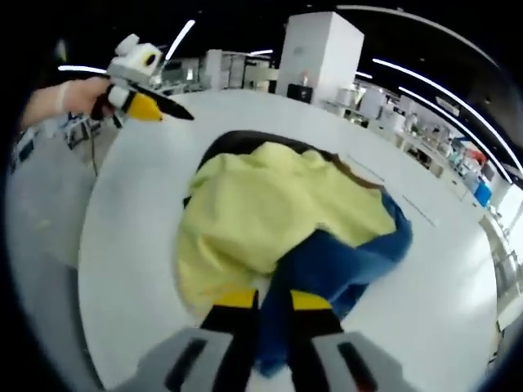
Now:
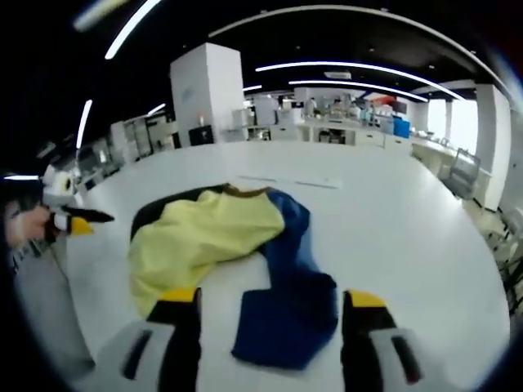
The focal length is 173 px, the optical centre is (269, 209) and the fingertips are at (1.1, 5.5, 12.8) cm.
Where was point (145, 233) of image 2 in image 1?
[229, 166]
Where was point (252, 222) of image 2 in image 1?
[359, 215]
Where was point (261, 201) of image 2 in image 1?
[374, 198]
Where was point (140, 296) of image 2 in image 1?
[191, 263]
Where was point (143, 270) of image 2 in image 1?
[214, 225]
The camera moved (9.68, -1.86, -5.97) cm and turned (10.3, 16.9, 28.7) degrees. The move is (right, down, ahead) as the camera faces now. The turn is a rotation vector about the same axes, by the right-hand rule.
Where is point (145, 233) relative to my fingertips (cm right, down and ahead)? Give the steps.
Match in image 1: (229, 166)
Lens distortion: too large to triangulate
Depth ≈ 19.8 cm
Right of the camera ≈ -17.5 cm
Down from the camera ≈ 3.4 cm
From the fingertips = (right, down, depth) − fingertips = (-17.5, 3.4, 19.8) − (1.1, 5.5, 12.8) = (-18.6, -2.1, 7.0) cm
Between the fingers? no
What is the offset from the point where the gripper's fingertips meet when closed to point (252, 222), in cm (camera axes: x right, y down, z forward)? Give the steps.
Match in image 1: (359, 215)
Lens distortion: too large to triangulate
Depth ≈ 29.5 cm
Right of the camera = (x − centre x) × depth ÷ focal length = (252 − 269) × 29.5 ÷ 173 = -2.9 cm
Down from the camera = (y − centre y) × depth ÷ focal length = (222 − 209) × 29.5 ÷ 173 = 2.2 cm
From the fingertips = (right, down, depth) − fingertips = (-2.9, 2.2, 29.5) − (1.1, 5.5, 12.8) = (-4.0, -3.3, 16.7) cm
Between the fingers? no
